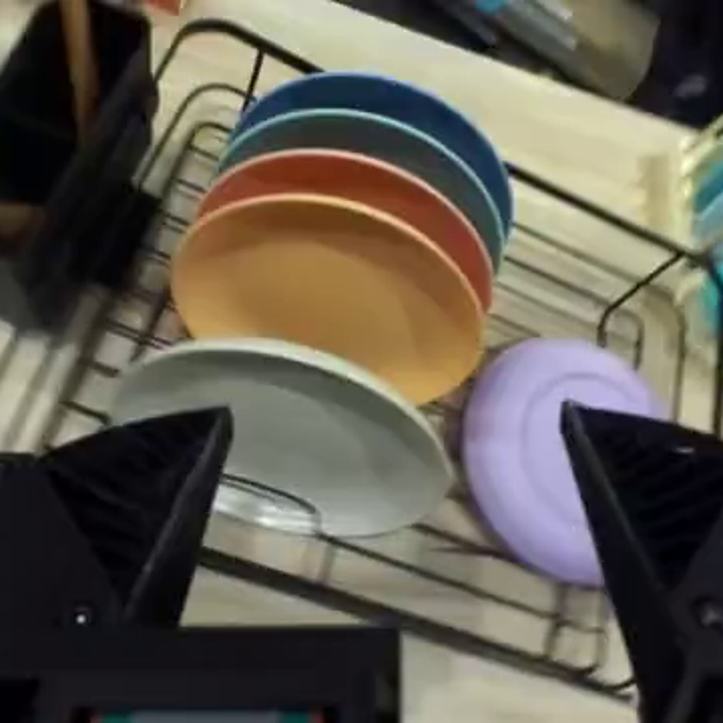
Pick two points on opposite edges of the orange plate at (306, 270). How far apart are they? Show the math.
Real span ≈ 16.5 cm
Edge pixels: (183, 241), (480, 331)
Span in pixels = √((480 - 183)² + (331 - 241)²) = 310 px
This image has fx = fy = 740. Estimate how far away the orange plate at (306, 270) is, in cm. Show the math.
Distance from the camera = focal length × real span / span in pixels = 740 × 16.5 / 310 = 39.4 cm
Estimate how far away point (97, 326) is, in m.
0.452
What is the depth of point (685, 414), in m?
0.586
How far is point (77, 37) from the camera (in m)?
0.376
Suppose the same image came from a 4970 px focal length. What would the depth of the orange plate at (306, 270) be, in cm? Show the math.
Distance from the camera = focal length × real span / span in pixels = 4970 × 16.5 / 310 = 264.5 cm
